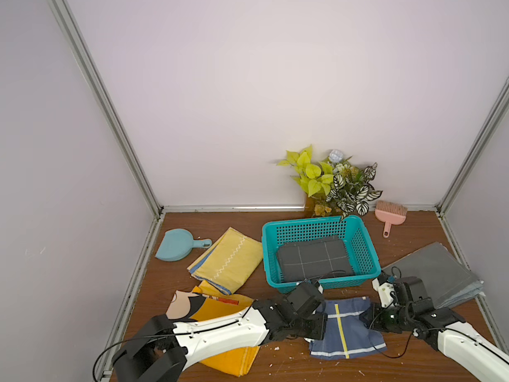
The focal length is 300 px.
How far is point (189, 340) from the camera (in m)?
0.471
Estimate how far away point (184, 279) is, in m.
1.037
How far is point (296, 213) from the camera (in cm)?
121.4
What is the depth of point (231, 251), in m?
1.085
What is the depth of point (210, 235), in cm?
114.5
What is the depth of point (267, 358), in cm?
85.9
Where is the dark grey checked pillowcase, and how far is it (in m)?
(325, 257), 1.062 m
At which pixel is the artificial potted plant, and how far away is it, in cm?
(326, 195), 92.6 cm
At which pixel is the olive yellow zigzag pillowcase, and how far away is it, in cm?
(225, 264), 105.1 cm
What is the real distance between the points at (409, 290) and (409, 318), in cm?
6.0
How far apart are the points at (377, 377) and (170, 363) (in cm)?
61.5
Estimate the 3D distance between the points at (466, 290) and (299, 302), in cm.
64.8
